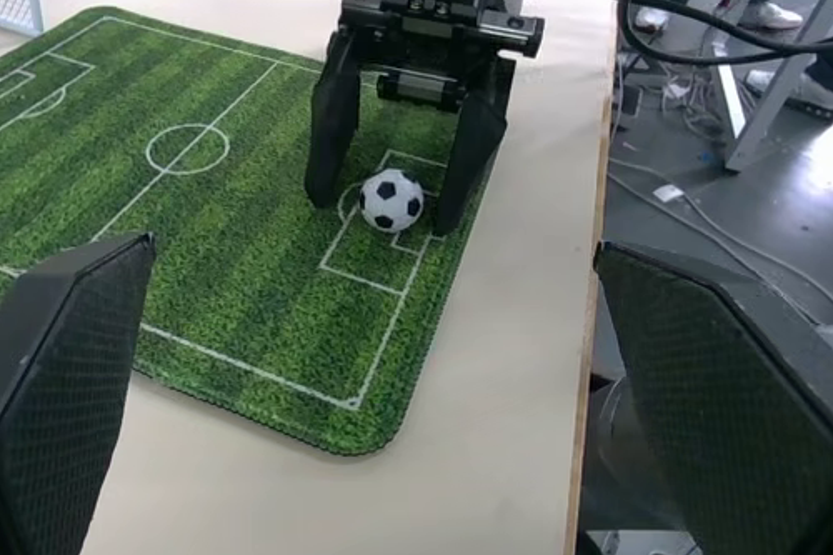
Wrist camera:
**Question:** Camera distance of the ball at (390,199)? Answer in a sentence.
**Answer:** It's roughly 229 millimetres from the lens.

**Question:** Planning a pinch grasp on the ball at (390,199): how wide is it? Tell me briefly.
**Answer:** Somewhere near 21 millimetres.

